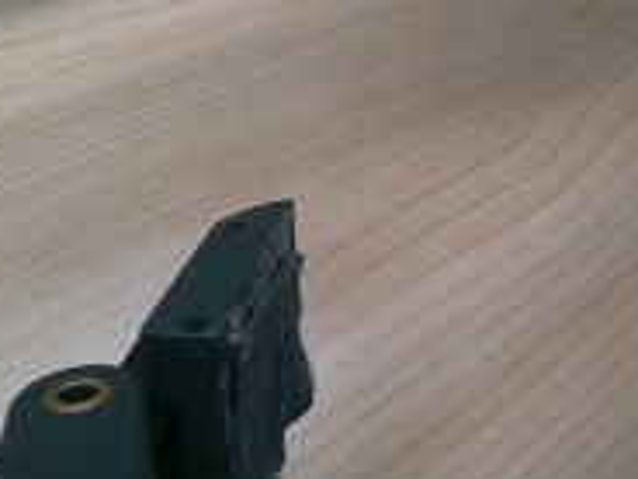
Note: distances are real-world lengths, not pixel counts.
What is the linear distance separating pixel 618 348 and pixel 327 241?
7.9cm

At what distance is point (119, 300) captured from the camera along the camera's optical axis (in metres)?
0.173

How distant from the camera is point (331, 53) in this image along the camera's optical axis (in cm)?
21.8

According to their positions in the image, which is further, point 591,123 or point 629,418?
point 591,123

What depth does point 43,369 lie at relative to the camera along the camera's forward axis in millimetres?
163

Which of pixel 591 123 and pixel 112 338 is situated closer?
pixel 112 338

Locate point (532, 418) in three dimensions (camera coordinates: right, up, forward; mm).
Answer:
(50, -42, 172)

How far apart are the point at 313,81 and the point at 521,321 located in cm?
8.7

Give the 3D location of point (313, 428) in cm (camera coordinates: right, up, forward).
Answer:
(-0.1, -4.1, 16.4)

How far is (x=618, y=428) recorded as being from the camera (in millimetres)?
174

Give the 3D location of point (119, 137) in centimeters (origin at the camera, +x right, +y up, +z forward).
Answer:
(-4.9, 2.5, 19.4)

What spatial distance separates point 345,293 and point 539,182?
0.068 m

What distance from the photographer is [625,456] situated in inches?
6.70

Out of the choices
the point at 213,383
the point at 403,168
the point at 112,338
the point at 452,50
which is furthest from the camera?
the point at 452,50

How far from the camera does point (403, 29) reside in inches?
8.97

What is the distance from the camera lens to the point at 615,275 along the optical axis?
19.5 cm

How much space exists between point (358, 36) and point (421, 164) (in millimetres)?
47

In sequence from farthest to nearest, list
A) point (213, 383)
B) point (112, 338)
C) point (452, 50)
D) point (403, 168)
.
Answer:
point (452, 50), point (403, 168), point (112, 338), point (213, 383)

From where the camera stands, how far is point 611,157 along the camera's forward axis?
216 millimetres

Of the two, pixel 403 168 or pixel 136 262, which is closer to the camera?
pixel 136 262

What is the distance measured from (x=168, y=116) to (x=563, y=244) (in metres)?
0.109

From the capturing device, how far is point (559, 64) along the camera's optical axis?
9.11 inches

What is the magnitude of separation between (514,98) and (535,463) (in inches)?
4.26
